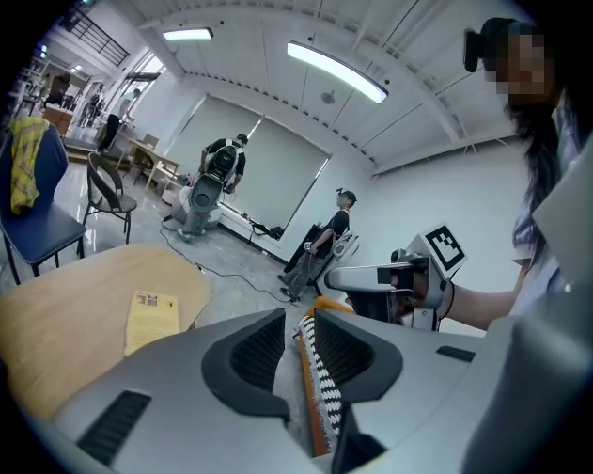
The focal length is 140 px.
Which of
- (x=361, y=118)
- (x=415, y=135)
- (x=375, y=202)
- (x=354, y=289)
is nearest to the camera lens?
(x=354, y=289)

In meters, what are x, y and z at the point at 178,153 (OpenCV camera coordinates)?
(-2.627, -1.876, 2.425)

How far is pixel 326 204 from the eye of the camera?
8.987 ft

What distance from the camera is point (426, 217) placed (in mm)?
1218

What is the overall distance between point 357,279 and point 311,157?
3.035 m

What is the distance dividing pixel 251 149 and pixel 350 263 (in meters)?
2.829

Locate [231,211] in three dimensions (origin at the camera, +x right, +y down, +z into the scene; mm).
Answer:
(-1286, -519, 2700)

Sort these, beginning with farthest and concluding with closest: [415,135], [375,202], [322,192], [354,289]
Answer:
[322,192] > [375,202] > [415,135] > [354,289]

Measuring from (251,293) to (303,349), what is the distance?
0.831 metres

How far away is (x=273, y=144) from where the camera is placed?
8.555 ft

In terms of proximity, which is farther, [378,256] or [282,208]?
[282,208]

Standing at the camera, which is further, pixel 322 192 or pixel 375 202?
pixel 322 192

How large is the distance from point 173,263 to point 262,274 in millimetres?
1507

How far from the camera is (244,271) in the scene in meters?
1.814

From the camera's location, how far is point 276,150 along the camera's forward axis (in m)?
2.632

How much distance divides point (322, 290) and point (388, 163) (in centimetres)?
260.0

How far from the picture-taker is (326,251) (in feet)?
6.026

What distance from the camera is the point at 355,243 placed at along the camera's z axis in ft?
7.201

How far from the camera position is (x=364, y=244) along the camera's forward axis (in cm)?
198.1

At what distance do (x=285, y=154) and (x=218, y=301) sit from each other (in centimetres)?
274.0

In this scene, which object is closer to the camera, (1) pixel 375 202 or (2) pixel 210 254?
(2) pixel 210 254

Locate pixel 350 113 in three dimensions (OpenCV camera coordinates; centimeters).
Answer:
(82.0, -192.6, 176.4)

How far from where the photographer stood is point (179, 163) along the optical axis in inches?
97.07
